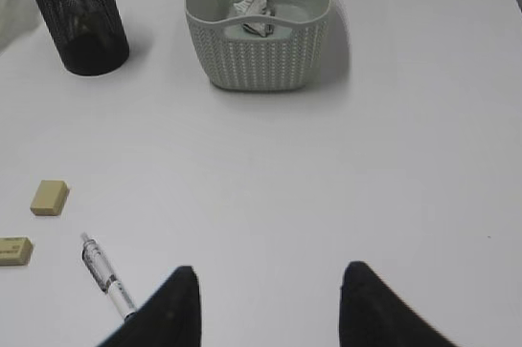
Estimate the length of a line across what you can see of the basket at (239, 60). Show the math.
Physical span: about 13.2 cm
Opposite edges: (192, 41), (323, 41)
Span in pixels = 323 - 192 = 131 px
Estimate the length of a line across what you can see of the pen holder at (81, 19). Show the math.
Physical span: about 7.3 cm
Opposite edges: (53, 37), (118, 16)
Span in pixels = sqrt((118 - 53)^2 + (37 - 16)^2) = 68 px
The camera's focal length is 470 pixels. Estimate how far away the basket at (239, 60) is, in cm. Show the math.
Distance = focal length * physical span / span in pixels = 470 * 13.2 / 131 = 47.4 cm
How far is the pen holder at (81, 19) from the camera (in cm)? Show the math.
Distance = focal length * physical span / span in pixels = 470 * 7.3 / 68 = 50.5 cm
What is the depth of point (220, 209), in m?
0.422
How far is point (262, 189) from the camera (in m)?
0.435
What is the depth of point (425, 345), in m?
0.082
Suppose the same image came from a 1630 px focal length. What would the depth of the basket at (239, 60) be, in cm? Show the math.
Distance = focal length * physical span / span in pixels = 1630 * 13.2 / 131 = 164.2 cm
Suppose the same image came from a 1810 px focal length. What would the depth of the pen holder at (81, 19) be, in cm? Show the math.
Distance = focal length * physical span / span in pixels = 1810 * 7.3 / 68 = 194.3 cm
